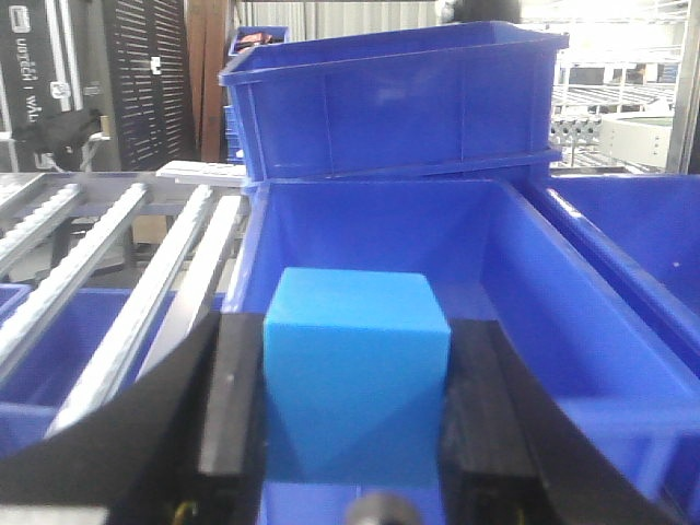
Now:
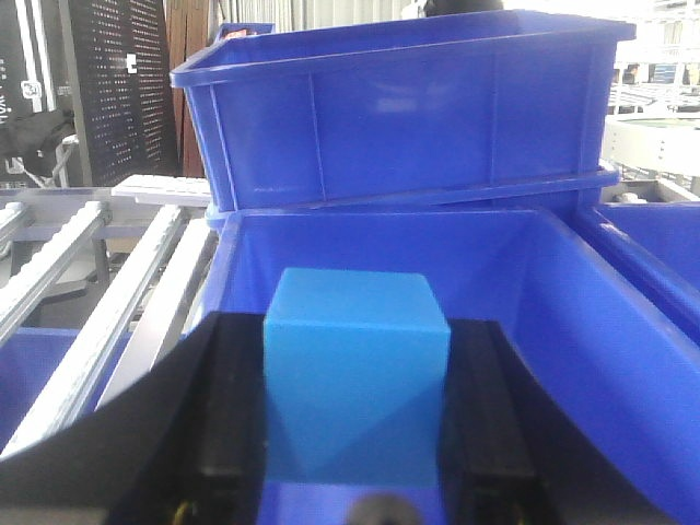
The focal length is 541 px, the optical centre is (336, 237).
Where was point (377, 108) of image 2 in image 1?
[376, 102]
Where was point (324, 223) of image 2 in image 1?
[333, 190]
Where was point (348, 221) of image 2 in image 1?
[351, 188]
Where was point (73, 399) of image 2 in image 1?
[143, 322]
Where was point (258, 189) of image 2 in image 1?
[282, 164]
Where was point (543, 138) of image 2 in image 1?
[502, 124]
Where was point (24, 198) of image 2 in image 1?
[79, 180]
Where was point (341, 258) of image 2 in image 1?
[346, 217]
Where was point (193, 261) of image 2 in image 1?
[227, 227]
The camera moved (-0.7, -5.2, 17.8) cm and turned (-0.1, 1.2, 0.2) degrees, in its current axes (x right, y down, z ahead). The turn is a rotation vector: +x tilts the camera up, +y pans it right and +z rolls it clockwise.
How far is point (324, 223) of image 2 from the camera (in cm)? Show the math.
Same point in image 1: (333, 190)
Lens distortion: small
Without the rotation = (333, 190) rotated by (0.1, -1.2, -0.2) degrees = (321, 189)
Shift in y = 189 - 223 = -34 px
Pixels from centre = 189 - 237 = -48 px
Depth = (focal length * move down - pixels from centre * move ahead) / shift = (541 * (-5.2) - (-48) * 17.8) / (-34) = (-2813.2 - (-854.4)) / (-34) = -1958.8 / (-34) = 57.6 cm
